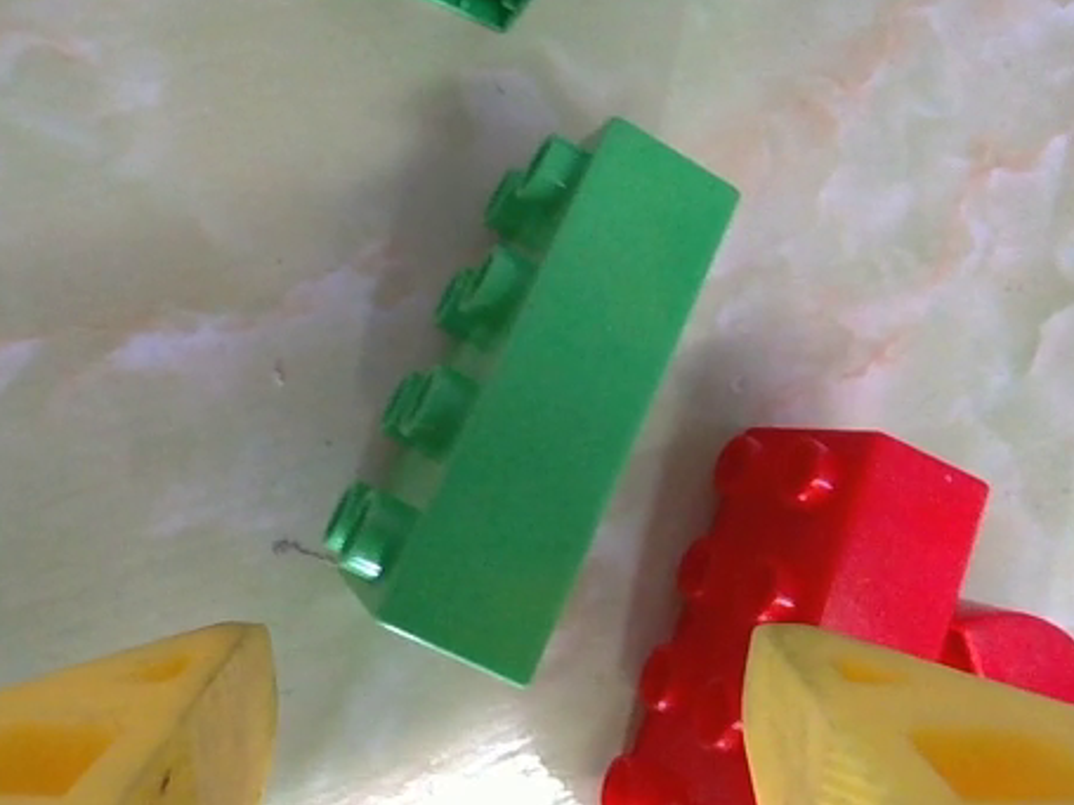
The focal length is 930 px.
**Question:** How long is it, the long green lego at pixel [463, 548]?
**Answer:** 6.3 centimeters

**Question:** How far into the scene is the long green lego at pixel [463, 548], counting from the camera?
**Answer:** 10.2 centimeters

